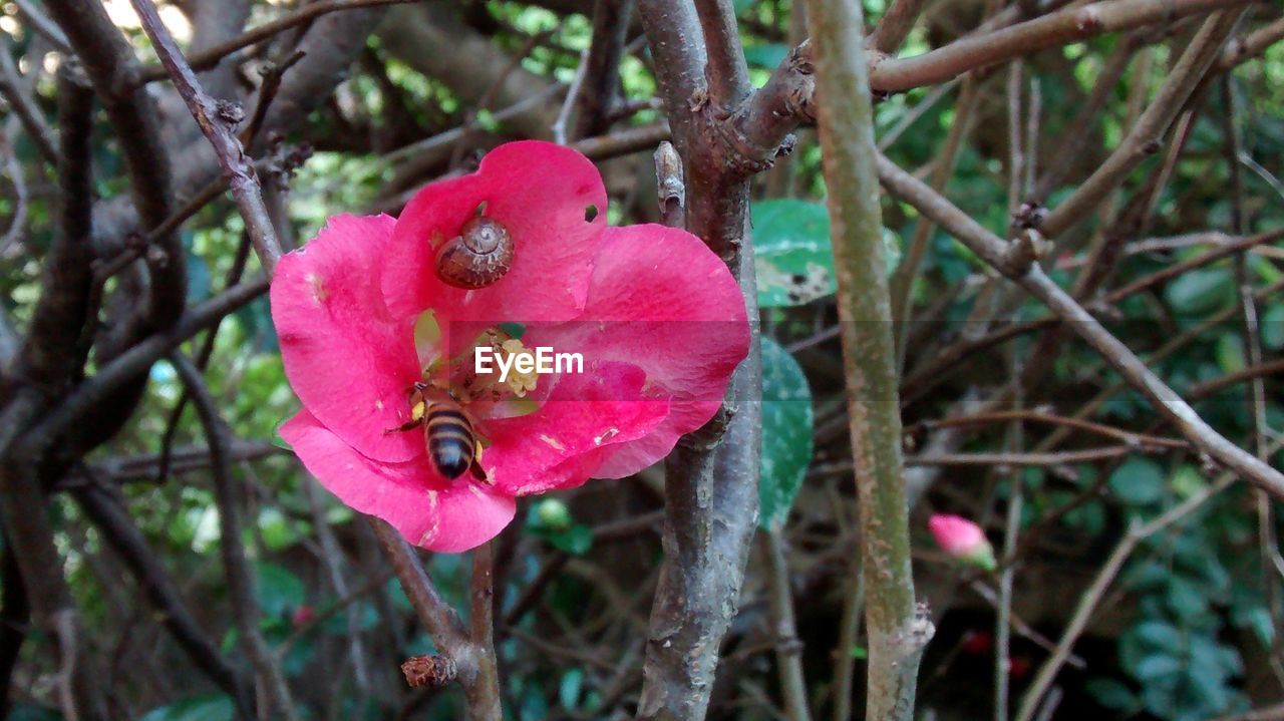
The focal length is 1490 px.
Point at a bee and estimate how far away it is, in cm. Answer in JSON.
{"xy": [444, 431], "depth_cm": 14.0}
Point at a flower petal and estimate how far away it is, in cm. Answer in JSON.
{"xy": [663, 330], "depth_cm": 14.5}
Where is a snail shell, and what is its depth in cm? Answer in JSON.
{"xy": [475, 254], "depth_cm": 14.7}
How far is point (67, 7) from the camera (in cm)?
18.5
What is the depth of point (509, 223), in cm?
14.9
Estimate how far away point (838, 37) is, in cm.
10.2
